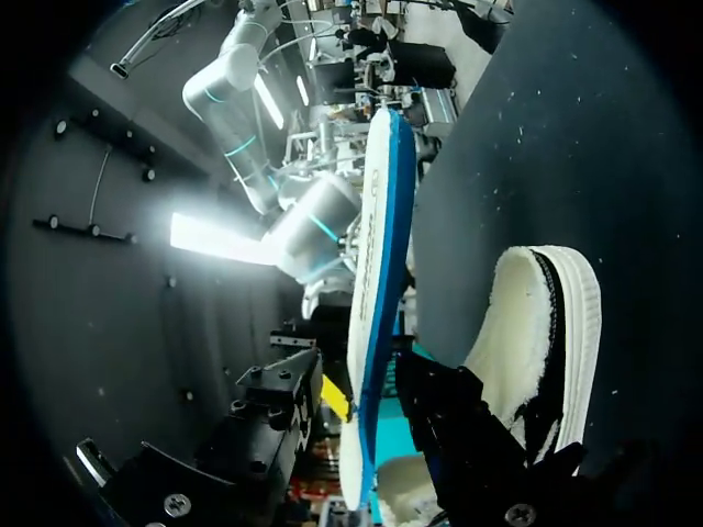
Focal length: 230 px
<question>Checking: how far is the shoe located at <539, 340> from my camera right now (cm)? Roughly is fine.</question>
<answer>approximately 9 cm</answer>
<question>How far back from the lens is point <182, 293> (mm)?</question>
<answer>approximately 2179 mm</answer>
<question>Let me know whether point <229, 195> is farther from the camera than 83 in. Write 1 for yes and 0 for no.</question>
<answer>1</answer>
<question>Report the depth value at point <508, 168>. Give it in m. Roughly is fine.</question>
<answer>approximately 0.17 m</answer>
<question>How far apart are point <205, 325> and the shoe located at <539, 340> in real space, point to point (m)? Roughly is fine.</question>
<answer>approximately 3.31 m</answer>
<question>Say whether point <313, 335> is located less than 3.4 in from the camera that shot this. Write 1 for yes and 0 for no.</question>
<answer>0</answer>
